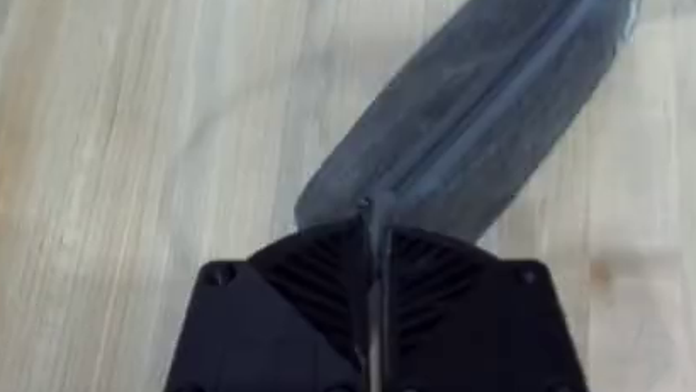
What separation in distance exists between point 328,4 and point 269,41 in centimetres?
3.9

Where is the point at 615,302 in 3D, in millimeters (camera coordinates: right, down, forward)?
(130, 52, 300)

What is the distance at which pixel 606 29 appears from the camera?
24.9 cm

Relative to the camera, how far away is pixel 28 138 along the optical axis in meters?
0.325

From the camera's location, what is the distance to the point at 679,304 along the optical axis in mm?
300

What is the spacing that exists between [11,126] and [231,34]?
0.123 meters

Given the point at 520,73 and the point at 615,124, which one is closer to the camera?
the point at 520,73

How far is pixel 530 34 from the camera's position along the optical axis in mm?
234

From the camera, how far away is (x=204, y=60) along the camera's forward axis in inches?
13.16

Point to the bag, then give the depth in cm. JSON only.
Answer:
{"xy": [499, 85], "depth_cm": 22.6}

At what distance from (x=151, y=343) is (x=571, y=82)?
0.731ft

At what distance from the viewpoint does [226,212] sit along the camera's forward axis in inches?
12.36

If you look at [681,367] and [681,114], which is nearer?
[681,367]

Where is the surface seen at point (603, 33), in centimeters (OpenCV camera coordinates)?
(10.5, -6.7, 24.9)

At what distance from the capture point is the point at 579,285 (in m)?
0.302

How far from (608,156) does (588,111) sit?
27mm

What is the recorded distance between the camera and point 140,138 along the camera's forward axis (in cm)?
32.4

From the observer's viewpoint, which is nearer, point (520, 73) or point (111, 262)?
point (520, 73)
